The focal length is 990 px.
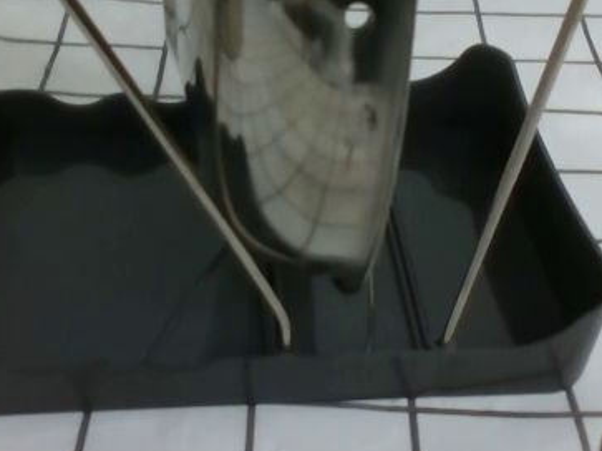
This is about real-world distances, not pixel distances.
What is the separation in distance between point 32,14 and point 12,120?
10.8 cm

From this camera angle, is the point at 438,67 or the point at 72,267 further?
the point at 438,67

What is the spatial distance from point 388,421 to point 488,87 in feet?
0.55

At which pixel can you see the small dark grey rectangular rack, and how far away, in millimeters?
(75, 262), 348 millimeters

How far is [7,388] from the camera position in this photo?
28.9cm

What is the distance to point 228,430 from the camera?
29.6 centimetres

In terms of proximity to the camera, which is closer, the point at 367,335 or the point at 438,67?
the point at 367,335

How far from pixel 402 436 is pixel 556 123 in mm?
181

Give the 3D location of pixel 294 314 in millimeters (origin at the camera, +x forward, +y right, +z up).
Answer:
(333, -2, -30)

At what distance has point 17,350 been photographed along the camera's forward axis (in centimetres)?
31.6

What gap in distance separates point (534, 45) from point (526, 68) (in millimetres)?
21

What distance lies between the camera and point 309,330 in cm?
32.5

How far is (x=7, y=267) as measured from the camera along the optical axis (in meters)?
0.34

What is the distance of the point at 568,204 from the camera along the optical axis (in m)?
0.35

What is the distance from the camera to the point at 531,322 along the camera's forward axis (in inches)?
13.13

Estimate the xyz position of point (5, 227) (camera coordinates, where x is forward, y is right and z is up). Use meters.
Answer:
(0.359, -0.107, -0.001)

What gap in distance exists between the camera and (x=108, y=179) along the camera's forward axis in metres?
0.38
